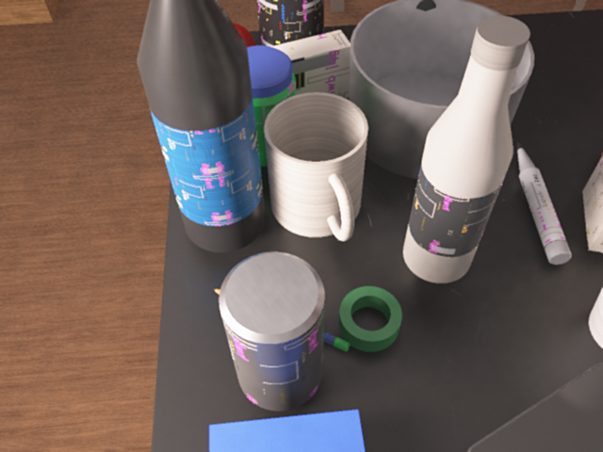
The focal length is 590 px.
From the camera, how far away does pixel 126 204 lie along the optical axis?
5.251 feet

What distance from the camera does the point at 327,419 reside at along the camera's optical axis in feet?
1.344

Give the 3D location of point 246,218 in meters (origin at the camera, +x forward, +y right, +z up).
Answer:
(0.508, -0.047, 0.006)

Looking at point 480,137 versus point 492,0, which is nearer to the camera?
point 480,137

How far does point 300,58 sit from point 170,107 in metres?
0.227

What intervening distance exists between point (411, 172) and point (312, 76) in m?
0.145

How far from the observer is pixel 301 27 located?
636 millimetres

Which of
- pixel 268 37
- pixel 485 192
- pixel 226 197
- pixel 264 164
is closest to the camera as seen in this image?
pixel 485 192

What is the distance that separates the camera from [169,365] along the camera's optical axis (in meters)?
0.467

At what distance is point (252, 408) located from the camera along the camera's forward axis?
0.445m

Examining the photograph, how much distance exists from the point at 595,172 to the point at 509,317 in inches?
6.52

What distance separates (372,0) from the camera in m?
2.166

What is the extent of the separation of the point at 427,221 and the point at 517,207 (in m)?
0.148

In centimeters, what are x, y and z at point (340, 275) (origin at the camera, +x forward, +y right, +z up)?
(51.5, 3.4, -4.3)

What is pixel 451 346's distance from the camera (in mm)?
473

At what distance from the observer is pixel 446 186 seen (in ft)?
1.362

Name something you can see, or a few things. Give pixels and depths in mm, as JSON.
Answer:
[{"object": "bottle", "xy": [466, 157], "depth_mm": 392}, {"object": "marker", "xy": [543, 211], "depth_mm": 531}, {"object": "can", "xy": [275, 329], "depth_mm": 350}]

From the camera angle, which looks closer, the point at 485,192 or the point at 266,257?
the point at 266,257
